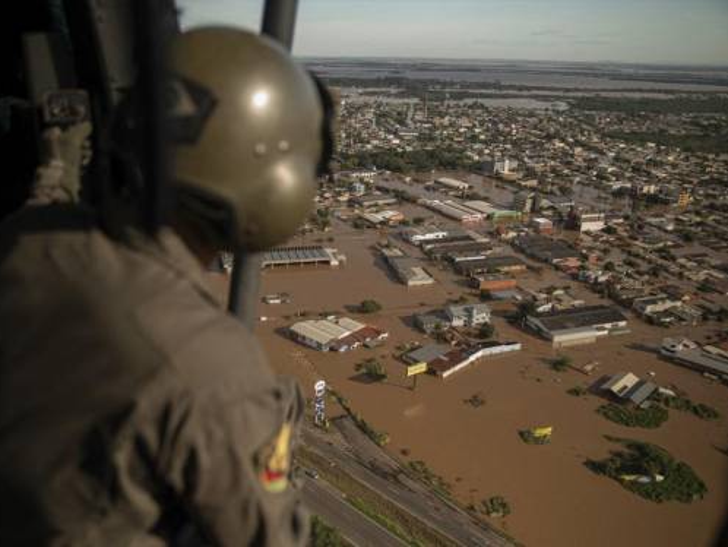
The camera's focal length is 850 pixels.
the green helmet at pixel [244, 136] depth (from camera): 115.7 cm
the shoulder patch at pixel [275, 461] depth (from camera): 113.1 cm
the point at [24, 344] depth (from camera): 112.8 cm
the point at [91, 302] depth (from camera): 112.1 cm
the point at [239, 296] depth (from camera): 126.1 cm
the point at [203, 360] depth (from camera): 111.2 cm
